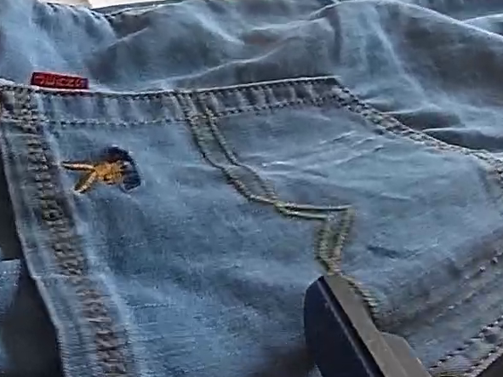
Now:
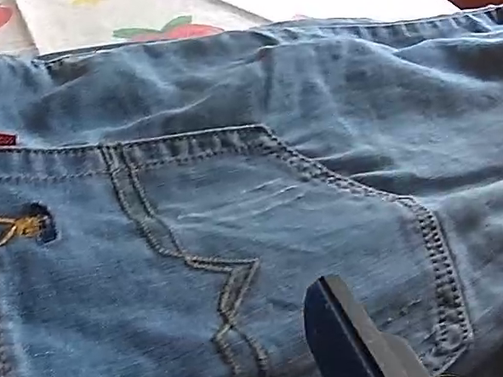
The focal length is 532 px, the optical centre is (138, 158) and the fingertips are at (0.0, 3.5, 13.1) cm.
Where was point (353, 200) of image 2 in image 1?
[430, 152]
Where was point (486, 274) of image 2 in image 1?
out of view
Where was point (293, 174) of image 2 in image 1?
[368, 126]
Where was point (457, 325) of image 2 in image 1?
out of view
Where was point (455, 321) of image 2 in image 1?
out of view
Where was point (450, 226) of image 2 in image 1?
out of view
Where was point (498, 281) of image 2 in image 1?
out of view
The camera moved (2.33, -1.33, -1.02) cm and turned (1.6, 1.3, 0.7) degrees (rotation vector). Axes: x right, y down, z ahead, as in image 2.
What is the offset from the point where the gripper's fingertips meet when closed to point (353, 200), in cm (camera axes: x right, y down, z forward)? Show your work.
Match in image 1: (430, 152)
Lens distortion: too large to triangulate
Estimated depth ≈ 18.4 cm
Right of the camera ≈ 7.9 cm
Down from the camera ≈ 1.5 cm
Offset = (right, down, depth) - fingertips = (7.9, 1.5, 18.4) - (0.0, 3.5, 13.1) = (7.9, -2.0, 5.3) cm
Between the fingers? no
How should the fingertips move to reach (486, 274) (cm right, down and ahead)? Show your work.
Match in image 1: out of view, so can't triangulate
Estimated depth ≈ 14.8 cm
Right of the camera ≈ 11.7 cm
Down from the camera ≈ 3.9 cm
Offset = (right, down, depth) - fingertips = (11.7, 3.9, 14.8) - (0.0, 3.5, 13.1) = (11.7, 0.4, 1.7) cm
Between the fingers? no
